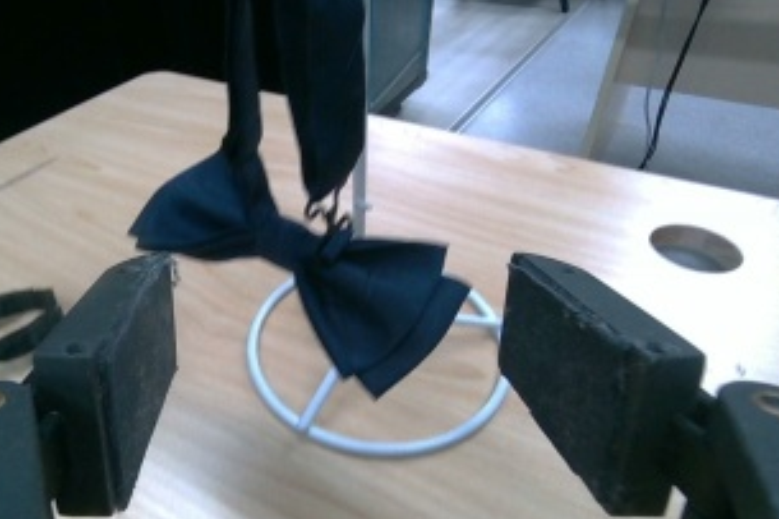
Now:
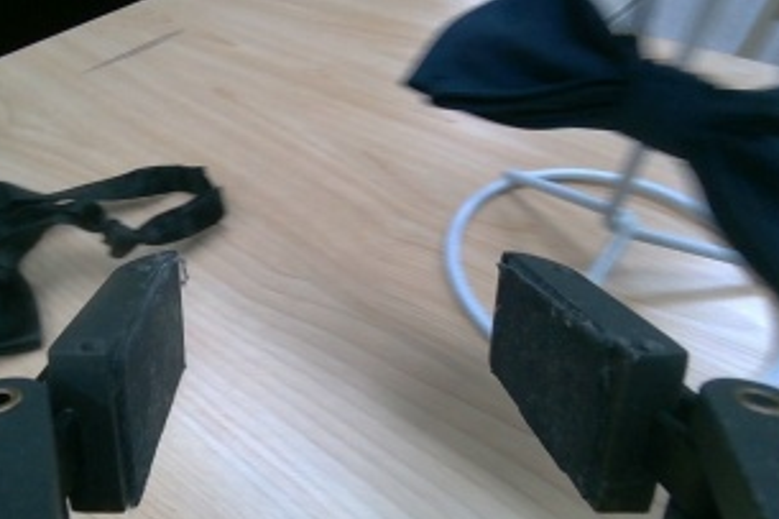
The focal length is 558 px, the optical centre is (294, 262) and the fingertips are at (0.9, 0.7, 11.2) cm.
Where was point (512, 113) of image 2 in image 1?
[201, 253]
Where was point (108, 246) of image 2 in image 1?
out of view
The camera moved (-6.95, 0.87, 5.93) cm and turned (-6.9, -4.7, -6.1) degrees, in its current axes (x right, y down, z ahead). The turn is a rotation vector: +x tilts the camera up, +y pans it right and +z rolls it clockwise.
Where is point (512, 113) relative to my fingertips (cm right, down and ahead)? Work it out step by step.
Match in image 1: (201, 253)
Lens distortion: small
With the camera's turn undone = (201, 253) rotated by (6.9, 4.7, 6.1) degrees = (252, 178)
Disparity in x = 252 - 512 = -260 px
Pixels from centre = 252 - 294 = -42 px
Depth = (focal length * move right - pixels from centre * move ahead) / disparity = (558 * (-6.95) - (-42) * 5.93) / (-260) = (-3878.1 - (-249.06)) / (-260) = -3629.04 / (-260) = 14.0 cm
Right of the camera = (x - centre x) * depth / focal length = (512 - 294) * 14.0 / 558 = 5.5 cm
Down from the camera = (y - centre y) * depth / focal length = (113 - 262) * 14.0 / 558 = -3.7 cm
Offset = (right, down, depth) - fingertips = (5.5, -3.7, 14.0) - (0.9, 0.7, 11.2) = (4.6, -4.4, 2.8) cm
Would the fingertips close on that exact spot? no
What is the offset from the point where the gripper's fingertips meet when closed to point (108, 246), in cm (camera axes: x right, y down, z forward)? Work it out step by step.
Match in image 1: out of view, so can't triangulate
Depth by eye: about 23.7 cm
Right of the camera = (x - centre x) * depth / focal length = (108 - 294) * 23.7 / 558 = -7.9 cm
Down from the camera = (y - centre y) * depth / focal length = (246 - 262) * 23.7 / 558 = -0.7 cm
Offset = (right, down, depth) - fingertips = (-7.9, -0.7, 23.7) - (0.9, 0.7, 11.2) = (-8.8, -1.4, 12.5) cm
Would the fingertips close on that exact spot? no
